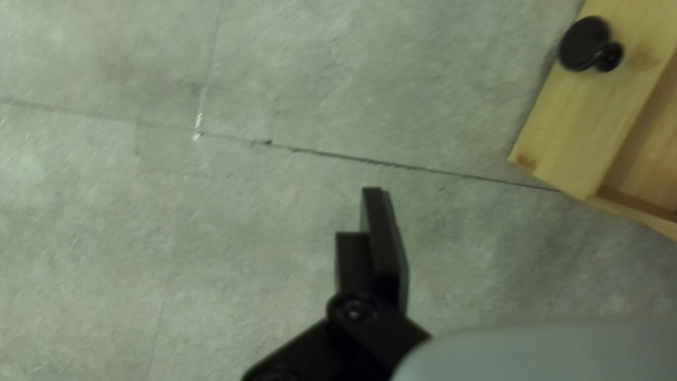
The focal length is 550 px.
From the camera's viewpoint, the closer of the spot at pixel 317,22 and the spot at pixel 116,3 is the spot at pixel 116,3.
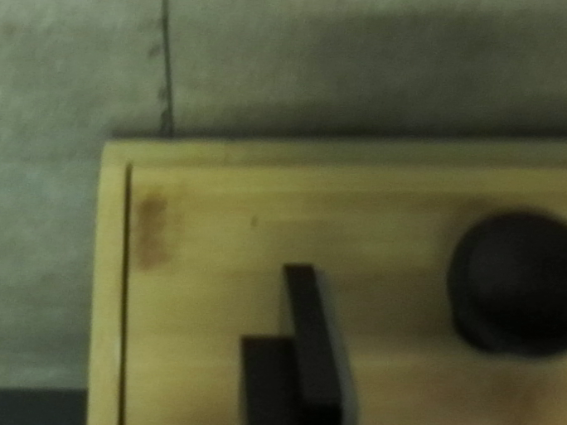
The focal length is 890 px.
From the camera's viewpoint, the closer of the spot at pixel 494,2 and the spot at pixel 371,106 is the spot at pixel 494,2.
